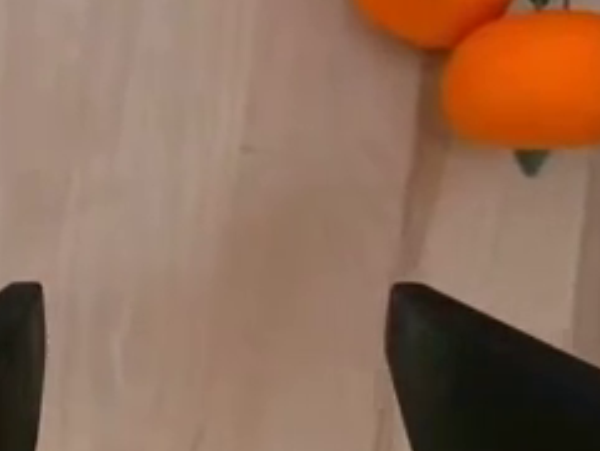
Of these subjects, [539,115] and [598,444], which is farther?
[539,115]

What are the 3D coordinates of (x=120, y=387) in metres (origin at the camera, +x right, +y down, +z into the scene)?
(-0.050, 0.045, 0.221)

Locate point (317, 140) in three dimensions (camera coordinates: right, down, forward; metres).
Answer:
(0.004, -0.024, 0.228)

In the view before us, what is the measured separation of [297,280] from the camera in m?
0.226

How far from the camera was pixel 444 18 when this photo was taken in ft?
0.666

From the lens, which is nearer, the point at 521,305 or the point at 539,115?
the point at 539,115

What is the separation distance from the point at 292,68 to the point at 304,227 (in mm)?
45

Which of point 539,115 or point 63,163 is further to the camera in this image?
point 63,163

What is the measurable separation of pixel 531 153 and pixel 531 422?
16.2 centimetres

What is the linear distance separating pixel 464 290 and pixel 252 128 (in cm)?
7.2

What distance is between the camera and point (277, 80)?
0.745ft

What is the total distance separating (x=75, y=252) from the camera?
0.722ft

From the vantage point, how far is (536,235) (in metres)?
0.234

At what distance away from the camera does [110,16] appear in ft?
0.729

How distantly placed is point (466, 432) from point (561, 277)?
0.498ft

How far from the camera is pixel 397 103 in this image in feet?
0.756

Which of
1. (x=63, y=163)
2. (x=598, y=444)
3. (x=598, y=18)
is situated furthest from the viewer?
(x=63, y=163)

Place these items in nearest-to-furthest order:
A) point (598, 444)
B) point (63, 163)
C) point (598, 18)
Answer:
point (598, 444) → point (598, 18) → point (63, 163)

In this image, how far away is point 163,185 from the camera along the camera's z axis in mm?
223

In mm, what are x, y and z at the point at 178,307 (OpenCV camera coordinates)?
(-34, 23, 223)

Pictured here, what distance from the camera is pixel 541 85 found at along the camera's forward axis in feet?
0.615

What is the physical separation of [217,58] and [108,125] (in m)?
0.036
